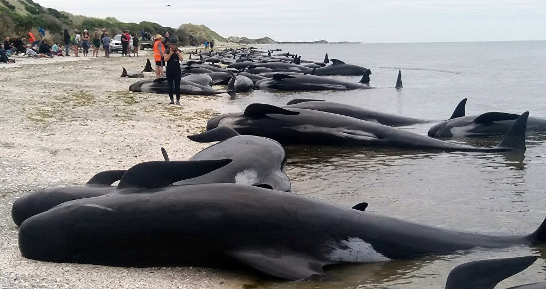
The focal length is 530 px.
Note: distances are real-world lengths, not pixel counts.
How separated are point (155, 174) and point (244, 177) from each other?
1715mm

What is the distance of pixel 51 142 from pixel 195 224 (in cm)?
450

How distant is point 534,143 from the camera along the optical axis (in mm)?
9250

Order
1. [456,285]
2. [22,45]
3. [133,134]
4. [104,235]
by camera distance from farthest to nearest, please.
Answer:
[22,45]
[133,134]
[104,235]
[456,285]

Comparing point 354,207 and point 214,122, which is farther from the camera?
point 214,122

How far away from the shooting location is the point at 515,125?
8258 mm

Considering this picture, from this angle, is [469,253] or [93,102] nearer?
[469,253]

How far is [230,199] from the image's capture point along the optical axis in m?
3.98

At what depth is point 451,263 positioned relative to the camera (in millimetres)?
4078

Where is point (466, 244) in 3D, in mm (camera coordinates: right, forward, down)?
(1583, 4301, 817)

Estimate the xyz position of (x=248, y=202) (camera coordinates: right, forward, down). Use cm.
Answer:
(-19, 396, 44)

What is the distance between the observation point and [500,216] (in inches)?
210

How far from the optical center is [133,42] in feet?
134

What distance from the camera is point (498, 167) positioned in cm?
746

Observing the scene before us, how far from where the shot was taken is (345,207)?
4.27 m

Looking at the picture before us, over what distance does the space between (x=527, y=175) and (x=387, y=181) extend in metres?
1.95

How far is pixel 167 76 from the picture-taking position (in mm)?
14211

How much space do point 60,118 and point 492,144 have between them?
770cm

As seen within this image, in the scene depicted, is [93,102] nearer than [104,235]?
No

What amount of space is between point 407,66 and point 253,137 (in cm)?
4111

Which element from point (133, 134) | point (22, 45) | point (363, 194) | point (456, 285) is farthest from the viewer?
point (22, 45)

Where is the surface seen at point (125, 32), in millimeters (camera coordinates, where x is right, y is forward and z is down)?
(-10522, 37469, -7974)

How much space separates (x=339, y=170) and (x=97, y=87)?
11.0 m
